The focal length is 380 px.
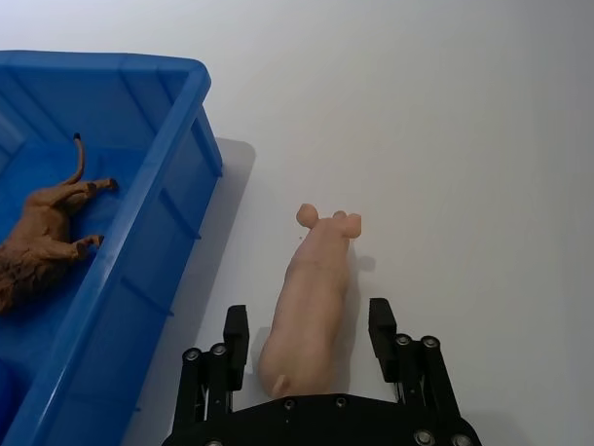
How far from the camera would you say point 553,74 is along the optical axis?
26.9cm

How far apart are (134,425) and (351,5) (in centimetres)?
35.2

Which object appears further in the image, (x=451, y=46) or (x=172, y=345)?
(x=451, y=46)

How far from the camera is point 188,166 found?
204 millimetres

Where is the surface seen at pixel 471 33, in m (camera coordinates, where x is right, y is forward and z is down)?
(0.139, 0.302, -0.151)

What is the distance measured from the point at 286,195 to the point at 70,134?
0.16 metres

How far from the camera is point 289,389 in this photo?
5.49 inches

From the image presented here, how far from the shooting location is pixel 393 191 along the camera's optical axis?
0.766ft

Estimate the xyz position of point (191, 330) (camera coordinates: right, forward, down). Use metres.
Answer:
(-0.055, 0.201, 0.056)

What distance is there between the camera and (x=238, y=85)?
299 mm

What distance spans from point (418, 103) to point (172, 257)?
0.638 ft

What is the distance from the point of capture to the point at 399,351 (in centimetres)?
14.4

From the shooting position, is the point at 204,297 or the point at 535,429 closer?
the point at 535,429

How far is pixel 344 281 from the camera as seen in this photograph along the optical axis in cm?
16.6

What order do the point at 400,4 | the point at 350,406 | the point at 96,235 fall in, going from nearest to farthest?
the point at 350,406, the point at 96,235, the point at 400,4

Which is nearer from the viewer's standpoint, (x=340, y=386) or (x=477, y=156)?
(x=340, y=386)

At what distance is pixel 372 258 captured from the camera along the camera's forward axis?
0.696 ft

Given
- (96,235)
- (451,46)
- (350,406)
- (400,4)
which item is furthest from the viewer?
(400,4)

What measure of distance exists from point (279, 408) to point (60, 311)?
0.16m

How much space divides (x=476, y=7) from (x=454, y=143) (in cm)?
15.7

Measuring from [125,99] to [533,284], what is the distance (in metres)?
0.25

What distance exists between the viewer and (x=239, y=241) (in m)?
0.23

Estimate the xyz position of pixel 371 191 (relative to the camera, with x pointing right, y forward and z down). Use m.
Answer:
(0.046, 0.235, -0.019)
